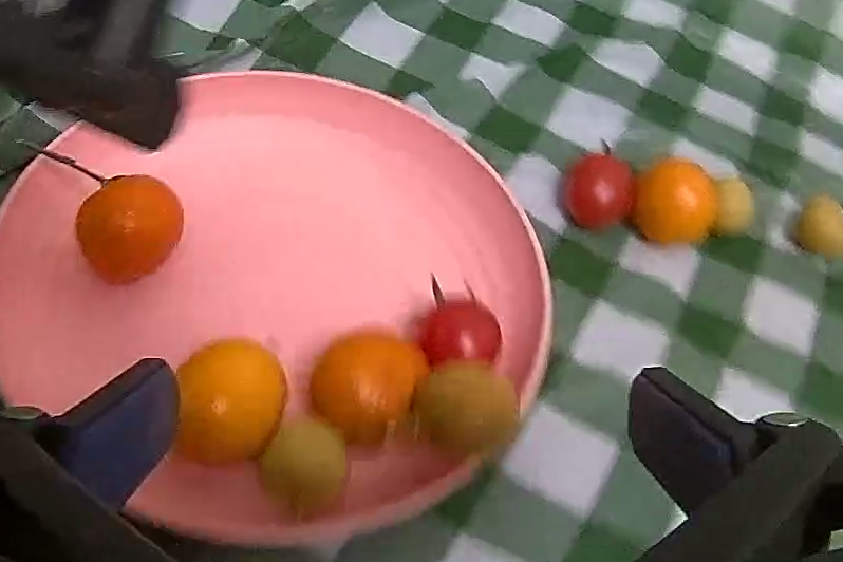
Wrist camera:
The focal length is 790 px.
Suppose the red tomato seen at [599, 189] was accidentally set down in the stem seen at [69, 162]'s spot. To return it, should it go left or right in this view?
right
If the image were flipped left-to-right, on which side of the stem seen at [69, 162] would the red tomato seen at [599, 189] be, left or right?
left
